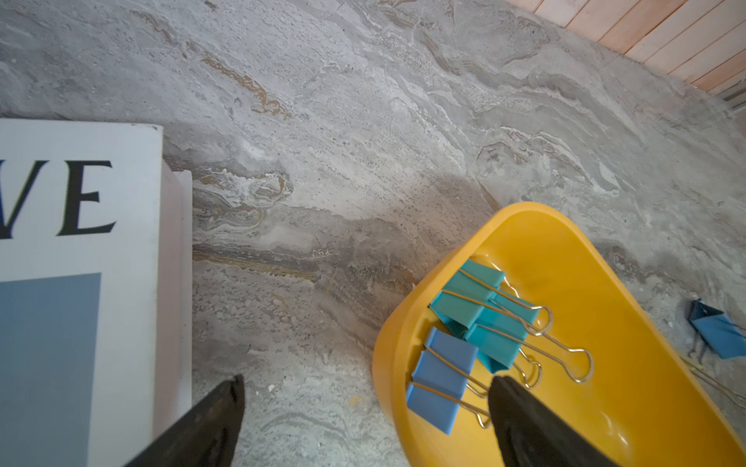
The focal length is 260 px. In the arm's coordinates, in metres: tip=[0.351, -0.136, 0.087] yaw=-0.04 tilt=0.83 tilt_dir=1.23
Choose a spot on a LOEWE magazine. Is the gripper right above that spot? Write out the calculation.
LOEWE magazine: pixel (77, 193)
Where the gripper would land: (333, 360)
Offset right in the image ≈ -0.117 m
Offset up in the image ≈ 0.068 m
Image right, in the arm's axes = (cos(yaw), sin(yaw)) = (cos(-0.04), sin(-0.04)) = (0.999, -0.040)
Image up, in the arm's axes = (-sin(yaw), cos(yaw)) = (0.040, 0.999)
Move = offset right · image right + offset up · image up = -0.117 · (0.999, -0.040) + 0.068 · (0.040, 0.999) = (-0.114, 0.073) m
New position = tip + move = (0.351, -0.136) + (-0.114, 0.073) = (0.237, -0.063) m
Length of the move = √((-0.114)² + 0.073²) = 0.135 m
Lined up (within 0.02 m)? 0.135 ≥ 0.02, so no
